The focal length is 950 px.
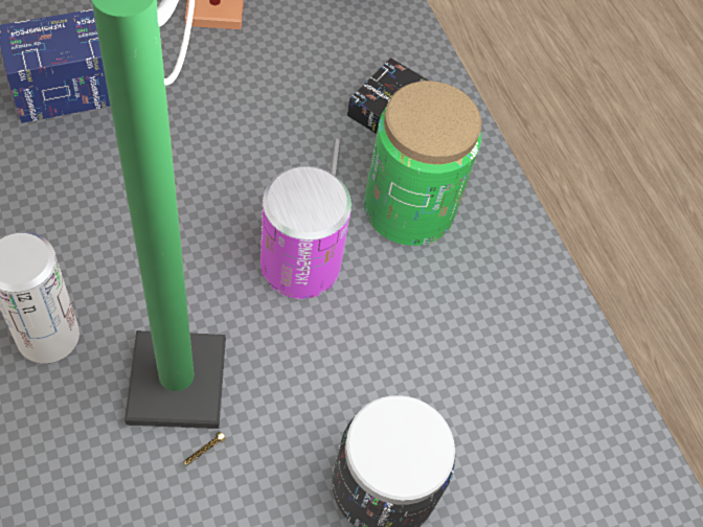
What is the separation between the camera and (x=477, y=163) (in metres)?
0.963

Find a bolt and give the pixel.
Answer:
[205,448]

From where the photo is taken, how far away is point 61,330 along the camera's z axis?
76.9 centimetres

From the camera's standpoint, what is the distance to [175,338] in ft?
2.315

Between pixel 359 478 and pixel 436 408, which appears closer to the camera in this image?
pixel 359 478

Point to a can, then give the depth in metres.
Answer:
(303,231), 0.769 metres

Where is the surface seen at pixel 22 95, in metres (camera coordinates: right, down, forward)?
(-0.315, -0.161, 0.899)

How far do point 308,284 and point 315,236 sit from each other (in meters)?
0.077

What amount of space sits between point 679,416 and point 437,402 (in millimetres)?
1064

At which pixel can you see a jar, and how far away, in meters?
(393, 463), 0.691 meters

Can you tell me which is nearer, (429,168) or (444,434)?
(444,434)

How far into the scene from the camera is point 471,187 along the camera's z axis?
947mm

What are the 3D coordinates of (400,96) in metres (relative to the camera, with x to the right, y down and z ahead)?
(0.042, -0.143, 0.811)

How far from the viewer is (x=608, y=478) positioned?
804 millimetres

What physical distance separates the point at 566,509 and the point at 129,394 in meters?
0.374

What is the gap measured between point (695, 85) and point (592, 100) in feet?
0.838

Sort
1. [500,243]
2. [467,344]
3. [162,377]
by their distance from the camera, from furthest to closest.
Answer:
[500,243] > [467,344] > [162,377]

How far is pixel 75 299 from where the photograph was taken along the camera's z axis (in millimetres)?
839

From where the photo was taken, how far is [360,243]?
90.0 centimetres

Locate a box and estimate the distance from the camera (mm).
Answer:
[53, 65], 881 mm

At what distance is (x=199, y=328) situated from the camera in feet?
2.744
